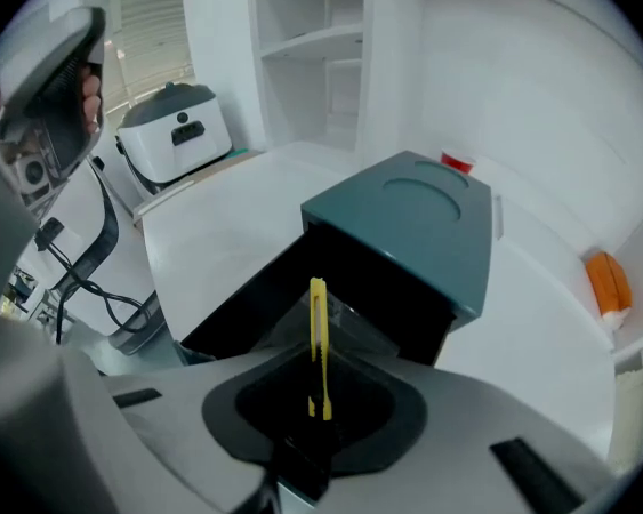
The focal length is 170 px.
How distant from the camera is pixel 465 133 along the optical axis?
0.273 metres

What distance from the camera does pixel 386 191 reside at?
15.2cm

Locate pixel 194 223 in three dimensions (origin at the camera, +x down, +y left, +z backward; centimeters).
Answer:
(-5.4, 20.7, -24.2)

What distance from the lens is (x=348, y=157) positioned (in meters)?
0.368

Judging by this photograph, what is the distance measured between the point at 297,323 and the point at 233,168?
0.393 meters

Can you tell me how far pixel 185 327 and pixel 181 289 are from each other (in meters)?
0.050

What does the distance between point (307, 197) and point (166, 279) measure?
0.777ft

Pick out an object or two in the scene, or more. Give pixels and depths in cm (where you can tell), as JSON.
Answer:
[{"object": "yellow utility knife", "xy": [319, 335]}, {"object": "teal box", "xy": [416, 233], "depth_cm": 11.7}]

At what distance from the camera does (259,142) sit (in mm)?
805

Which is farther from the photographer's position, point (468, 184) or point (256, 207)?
point (256, 207)

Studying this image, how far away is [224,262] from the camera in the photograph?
19.4 cm

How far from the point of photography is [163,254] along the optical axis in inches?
8.03

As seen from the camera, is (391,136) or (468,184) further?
(391,136)

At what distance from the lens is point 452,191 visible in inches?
6.15

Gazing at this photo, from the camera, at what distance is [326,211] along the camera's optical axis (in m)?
0.132

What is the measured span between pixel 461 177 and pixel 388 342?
0.230 m

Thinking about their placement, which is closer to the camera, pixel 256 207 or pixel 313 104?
pixel 256 207

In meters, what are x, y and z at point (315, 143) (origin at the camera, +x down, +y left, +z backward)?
(-0.323, 0.017, -0.435)
